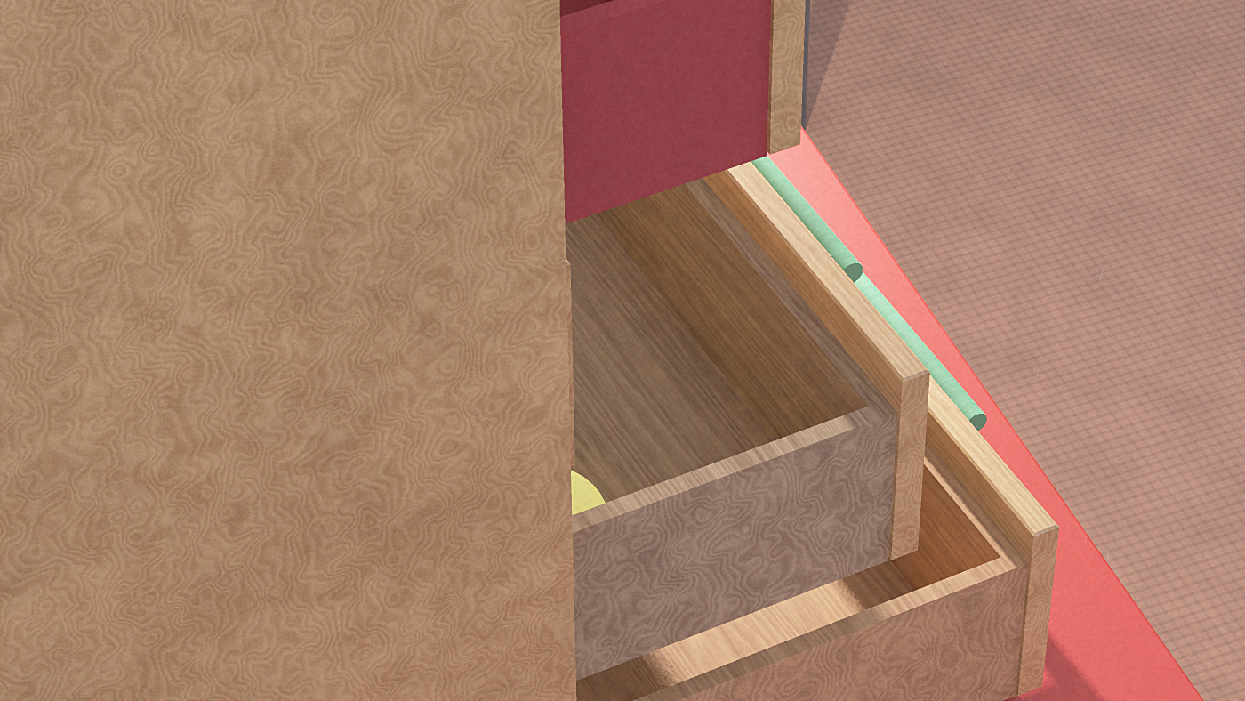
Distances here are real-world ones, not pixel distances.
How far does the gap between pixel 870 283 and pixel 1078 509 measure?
118.1 centimetres

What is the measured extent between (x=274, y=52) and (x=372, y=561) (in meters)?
0.227

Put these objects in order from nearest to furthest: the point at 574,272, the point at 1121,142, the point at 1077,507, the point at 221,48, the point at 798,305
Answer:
1. the point at 221,48
2. the point at 798,305
3. the point at 574,272
4. the point at 1077,507
5. the point at 1121,142

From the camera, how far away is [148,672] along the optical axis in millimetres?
1193

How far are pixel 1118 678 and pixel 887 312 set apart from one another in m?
0.195

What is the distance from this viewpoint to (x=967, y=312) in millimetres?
2910

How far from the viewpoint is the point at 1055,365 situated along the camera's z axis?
2.862 meters

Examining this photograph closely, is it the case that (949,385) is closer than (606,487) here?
No

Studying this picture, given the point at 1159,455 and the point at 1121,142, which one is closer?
the point at 1159,455

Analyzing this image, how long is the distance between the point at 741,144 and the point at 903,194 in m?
1.830

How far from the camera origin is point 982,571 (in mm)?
1427

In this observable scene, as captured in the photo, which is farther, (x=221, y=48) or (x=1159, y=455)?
(x=1159, y=455)

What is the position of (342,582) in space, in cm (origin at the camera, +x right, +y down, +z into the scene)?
(-9.6, 7.9, 121.0)

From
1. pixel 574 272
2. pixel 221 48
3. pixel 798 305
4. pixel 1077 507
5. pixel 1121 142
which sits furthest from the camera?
pixel 1121 142

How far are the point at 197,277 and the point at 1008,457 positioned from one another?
60.5cm

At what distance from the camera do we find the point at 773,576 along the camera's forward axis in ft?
4.453

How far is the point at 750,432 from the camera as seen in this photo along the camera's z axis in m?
1.435

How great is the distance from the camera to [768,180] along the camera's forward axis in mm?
1473

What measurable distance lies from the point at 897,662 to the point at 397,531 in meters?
0.299

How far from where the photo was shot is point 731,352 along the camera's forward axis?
1444mm

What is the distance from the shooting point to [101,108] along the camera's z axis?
3.394 ft

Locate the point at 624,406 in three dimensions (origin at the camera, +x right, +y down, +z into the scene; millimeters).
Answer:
(1, 23, 1447)

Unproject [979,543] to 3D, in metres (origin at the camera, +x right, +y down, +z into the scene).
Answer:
(0.146, 0.079, 1.448)
